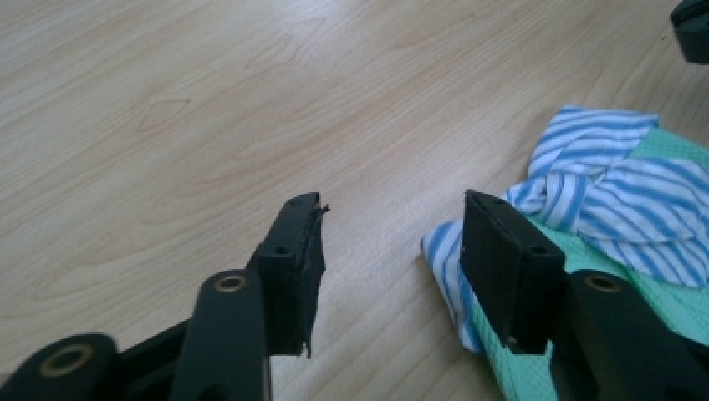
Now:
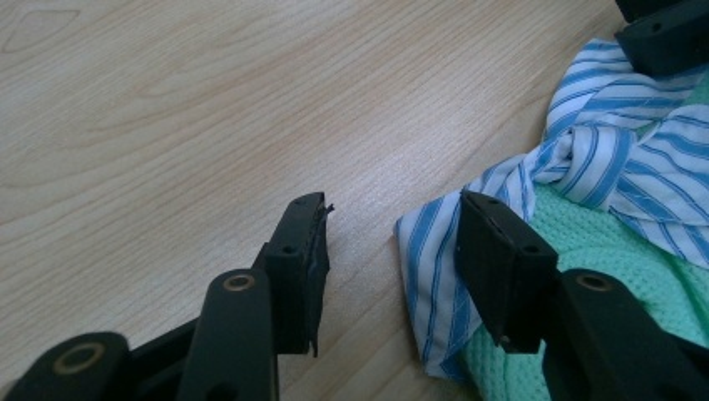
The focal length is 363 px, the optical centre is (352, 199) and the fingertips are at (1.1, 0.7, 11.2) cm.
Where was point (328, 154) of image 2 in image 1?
[370, 197]
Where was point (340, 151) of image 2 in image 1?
[378, 195]
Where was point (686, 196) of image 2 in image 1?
[629, 221]
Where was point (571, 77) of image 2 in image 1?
[547, 136]
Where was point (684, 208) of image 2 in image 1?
[628, 229]
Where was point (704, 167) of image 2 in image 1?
[640, 202]
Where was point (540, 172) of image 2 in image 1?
[524, 203]
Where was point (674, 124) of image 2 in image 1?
[617, 173]
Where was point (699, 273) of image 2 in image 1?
[645, 279]
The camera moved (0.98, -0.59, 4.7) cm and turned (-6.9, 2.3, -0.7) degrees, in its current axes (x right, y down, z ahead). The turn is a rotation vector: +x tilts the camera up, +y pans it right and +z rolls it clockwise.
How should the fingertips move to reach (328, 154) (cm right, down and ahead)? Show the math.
Match in image 1: (370, 197)
Lens distortion: small
With the camera's turn undone = (370, 197) rotated by (6.9, -2.3, 0.7) degrees = (356, 153)
Parallax in x = 356 - 328 = 28 px
Pixels from centre = 356 - 352 = 4 px
Depth = (focal length × move right - pixels from centre × move ahead) / parallax = (363 × 0.98 - 4 × 4.7) / 28 = (355.74 - 18.8) / 28 = 336.94 / 28 = 12.0 cm
Right of the camera = (x - centre x) × depth / focal length = (328 - 352) × 12.0 / 363 = -0.8 cm
Down from the camera = (y - centre y) × depth / focal length = (154 - 199) × 12.0 / 363 = -1.5 cm
From the fingertips = (right, down, depth) - fingertips = (-0.8, -1.5, 12.0) - (1.1, 0.7, 11.2) = (-1.9, -2.2, 0.8) cm
Between the fingers? no
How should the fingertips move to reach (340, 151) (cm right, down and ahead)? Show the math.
Match in image 1: (378, 195)
Lens distortion: small
With the camera's turn undone = (378, 195) rotated by (6.9, -2.3, 0.7) degrees = (364, 151)
Parallax in x = 364 - 340 = 24 px
Pixels from centre = 364 - 352 = 12 px
Depth = (focal length × move right - pixels from centre × move ahead) / parallax = (363 × 0.98 - 12 × 4.7) / 24 = (355.74 - 56.4) / 24 = 299.34 / 24 = 12.5 cm
Right of the camera = (x - centre x) × depth / focal length = (340 - 352) × 12.5 / 363 = -0.4 cm
Down from the camera = (y - centre y) × depth / focal length = (151 - 199) × 12.5 / 363 = -1.7 cm
From the fingertips = (right, down, depth) - fingertips = (-0.4, -1.7, 12.5) - (1.1, 0.7, 11.2) = (-1.5, -2.4, 1.3) cm
Between the fingers? no
